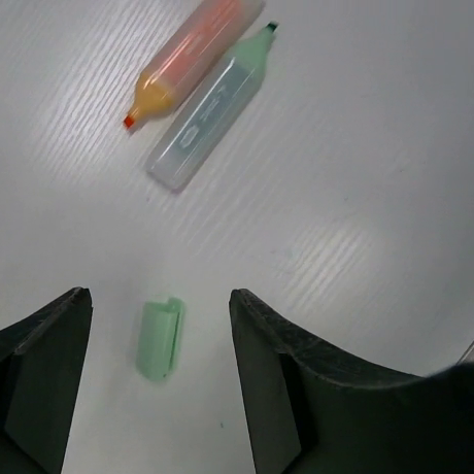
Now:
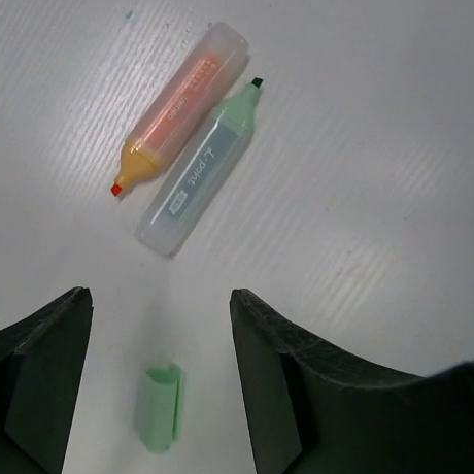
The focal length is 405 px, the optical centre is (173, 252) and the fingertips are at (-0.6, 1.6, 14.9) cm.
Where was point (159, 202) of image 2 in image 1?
[170, 137]
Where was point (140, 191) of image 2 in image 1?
[152, 125]
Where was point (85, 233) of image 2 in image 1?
[94, 164]
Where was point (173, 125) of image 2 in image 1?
[189, 61]
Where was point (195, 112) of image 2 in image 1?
[211, 50]
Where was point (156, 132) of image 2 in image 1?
[172, 66]
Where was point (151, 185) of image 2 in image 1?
[163, 121]
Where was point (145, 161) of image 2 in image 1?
[159, 95]
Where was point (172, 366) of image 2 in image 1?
[173, 300]
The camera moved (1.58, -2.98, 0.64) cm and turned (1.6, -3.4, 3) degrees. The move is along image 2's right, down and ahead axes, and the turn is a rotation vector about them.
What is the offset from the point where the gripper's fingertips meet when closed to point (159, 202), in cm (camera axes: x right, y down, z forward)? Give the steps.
In image 1: (170, 137)
Lens distortion: small
Corrected for the turn = (170, 137) rotated by (-1.6, 3.4, -3) degrees = (188, 149)
Disparity in y = 149 - 202 = -53 px
Pixels from centre = 149 - 252 = -103 px
Depth = (focal length * move down - pixels from centre * move ahead) / disparity = (405 * (-2.98) - (-103) * 0.64) / (-53) = (-1206.9 - (-65.92)) / (-53) = -1140.98 / (-53) = 21.5 cm
Right of the camera = (x - centre x) * depth / focal length = (159 - 173) * 21.5 / 405 = -0.7 cm
Down from the camera = (y - centre y) * depth / focal length = (202 - 252) * 21.5 / 405 = -2.7 cm
Offset = (right, down, depth) - fingertips = (-0.7, -2.7, 21.5) - (-0.6, 1.6, 14.9) = (-0.1, -4.3, 6.6) cm
Is that point where the fingertips would close? no
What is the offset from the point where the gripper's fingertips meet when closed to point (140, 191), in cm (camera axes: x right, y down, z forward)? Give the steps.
In image 1: (152, 125)
Lens distortion: small
Corrected for the turn = (152, 125) rotated by (-1.6, 3.4, -3) degrees = (170, 138)
Disparity in y = 138 - 191 = -53 px
Pixels from centre = 138 - 252 = -114 px
Depth = (focal length * move down - pixels from centre * move ahead) / disparity = (405 * (-2.98) - (-114) * 0.64) / (-53) = (-1206.9 - (-72.96)) / (-53) = -1133.94 / (-53) = 21.4 cm
Right of the camera = (x - centre x) * depth / focal length = (140 - 173) * 21.4 / 405 = -1.7 cm
Down from the camera = (y - centre y) * depth / focal length = (191 - 252) * 21.4 / 405 = -3.2 cm
Offset = (right, down, depth) - fingertips = (-1.7, -3.2, 21.4) - (-0.6, 1.6, 14.9) = (-1.1, -4.8, 6.5) cm
Is that point where the fingertips would close? no
